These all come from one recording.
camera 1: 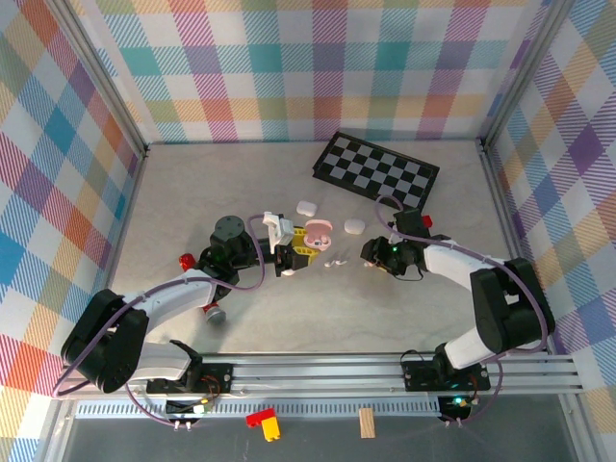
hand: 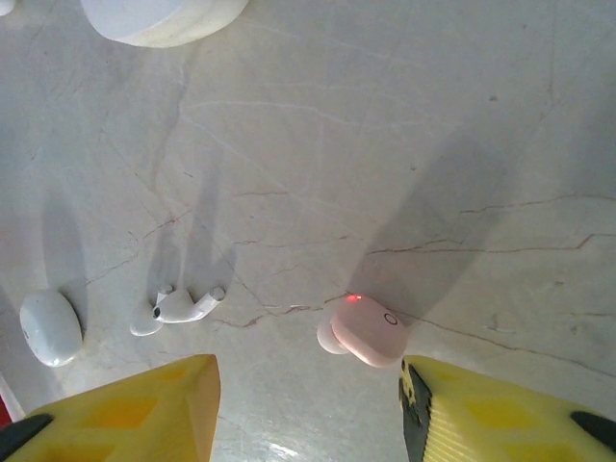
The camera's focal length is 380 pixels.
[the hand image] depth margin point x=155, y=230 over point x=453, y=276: 7.0 centimetres.
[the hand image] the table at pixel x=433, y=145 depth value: 9.1 centimetres.
